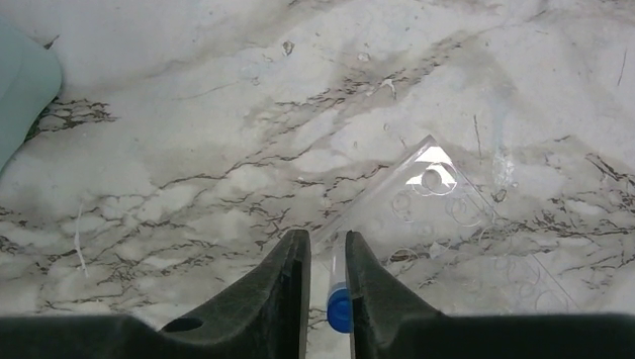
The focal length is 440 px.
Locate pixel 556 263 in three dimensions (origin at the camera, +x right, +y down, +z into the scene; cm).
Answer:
(12.4, 4.3, 21.9)

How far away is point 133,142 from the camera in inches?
9.67

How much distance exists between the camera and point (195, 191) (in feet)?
0.790

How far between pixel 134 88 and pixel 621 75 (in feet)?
0.853

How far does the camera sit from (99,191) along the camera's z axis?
24.6 centimetres

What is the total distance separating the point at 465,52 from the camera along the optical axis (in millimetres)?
228

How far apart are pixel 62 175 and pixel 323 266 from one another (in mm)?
153

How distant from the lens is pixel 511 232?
0.222 m

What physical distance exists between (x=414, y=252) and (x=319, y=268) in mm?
51

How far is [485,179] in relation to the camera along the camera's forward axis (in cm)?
22.4

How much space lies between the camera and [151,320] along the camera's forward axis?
24.1 centimetres

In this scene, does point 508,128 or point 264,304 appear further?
point 508,128

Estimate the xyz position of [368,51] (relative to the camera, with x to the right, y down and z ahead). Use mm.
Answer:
(27, -69, 234)

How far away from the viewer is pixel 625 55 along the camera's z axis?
8.64 inches

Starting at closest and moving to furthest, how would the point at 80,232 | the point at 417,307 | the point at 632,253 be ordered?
the point at 417,307 < the point at 632,253 < the point at 80,232

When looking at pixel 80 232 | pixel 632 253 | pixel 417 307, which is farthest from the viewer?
pixel 80 232

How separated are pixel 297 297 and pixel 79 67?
21.3 cm

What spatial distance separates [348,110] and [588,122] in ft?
0.413

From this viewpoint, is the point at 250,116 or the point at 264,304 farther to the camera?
the point at 250,116

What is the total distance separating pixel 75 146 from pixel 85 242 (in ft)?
0.175

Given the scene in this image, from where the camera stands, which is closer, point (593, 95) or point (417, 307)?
point (417, 307)

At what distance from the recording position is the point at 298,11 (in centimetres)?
23.9

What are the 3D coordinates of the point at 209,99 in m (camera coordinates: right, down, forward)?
(-0.058, -0.043, 0.242)
